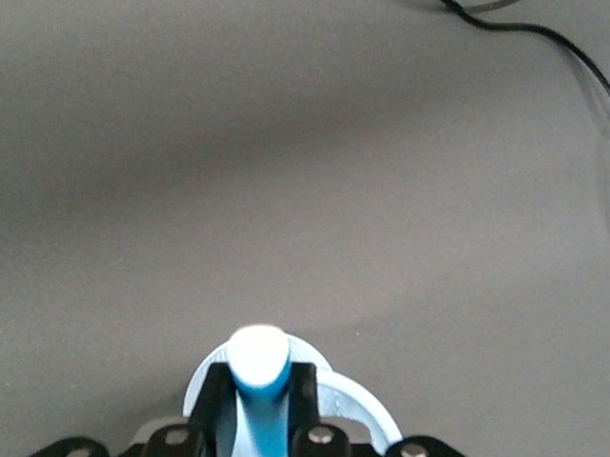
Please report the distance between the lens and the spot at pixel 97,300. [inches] 10.9 inches.
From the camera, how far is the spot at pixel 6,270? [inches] 10.5 inches.
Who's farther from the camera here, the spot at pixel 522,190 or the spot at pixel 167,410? The spot at pixel 522,190.
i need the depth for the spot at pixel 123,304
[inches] 10.9 inches.
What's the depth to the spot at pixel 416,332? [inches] 12.1 inches.
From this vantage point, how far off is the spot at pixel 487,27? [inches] 12.8 inches.
